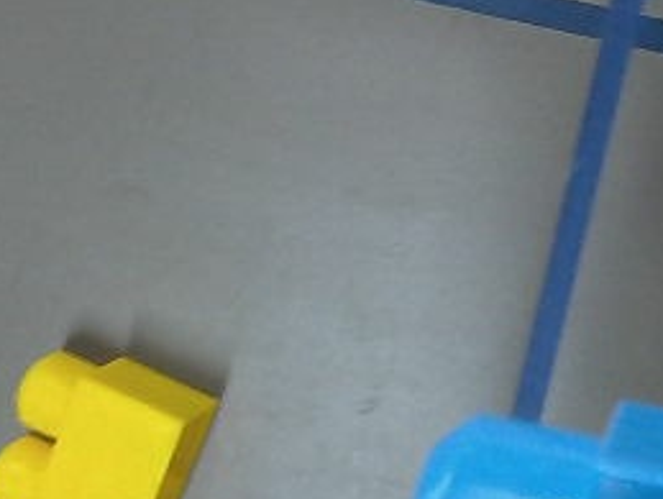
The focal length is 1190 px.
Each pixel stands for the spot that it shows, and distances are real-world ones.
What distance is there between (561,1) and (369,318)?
12.1 cm

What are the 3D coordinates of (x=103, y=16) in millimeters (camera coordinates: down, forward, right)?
(-75, 405, -73)

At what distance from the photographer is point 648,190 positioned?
369 mm

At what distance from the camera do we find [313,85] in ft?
1.284

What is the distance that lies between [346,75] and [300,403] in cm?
11.1

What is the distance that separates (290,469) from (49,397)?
0.269ft

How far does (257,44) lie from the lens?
39.4 cm

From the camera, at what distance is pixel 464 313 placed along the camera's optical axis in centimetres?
38.9

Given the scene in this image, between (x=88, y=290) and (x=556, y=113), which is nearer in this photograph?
(x=556, y=113)

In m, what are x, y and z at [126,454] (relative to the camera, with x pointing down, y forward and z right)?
(0.066, 0.396, -0.065)

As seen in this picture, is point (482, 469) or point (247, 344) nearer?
point (482, 469)

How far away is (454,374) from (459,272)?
0.114ft

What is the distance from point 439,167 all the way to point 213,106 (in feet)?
0.251

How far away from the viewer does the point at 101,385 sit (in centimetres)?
39.7

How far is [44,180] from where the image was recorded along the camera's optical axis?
419mm

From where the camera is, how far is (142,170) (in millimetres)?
410

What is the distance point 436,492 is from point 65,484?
0.286 meters

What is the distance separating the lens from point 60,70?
1.351 ft

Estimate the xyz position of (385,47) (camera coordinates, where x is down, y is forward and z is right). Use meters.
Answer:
(-0.065, 0.384, 0.017)

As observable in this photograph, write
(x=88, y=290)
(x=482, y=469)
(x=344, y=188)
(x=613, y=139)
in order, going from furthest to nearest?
(x=88, y=290)
(x=344, y=188)
(x=613, y=139)
(x=482, y=469)

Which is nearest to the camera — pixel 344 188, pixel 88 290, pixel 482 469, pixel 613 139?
pixel 482 469

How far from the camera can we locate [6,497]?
405 mm

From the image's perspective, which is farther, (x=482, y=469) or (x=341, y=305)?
(x=341, y=305)
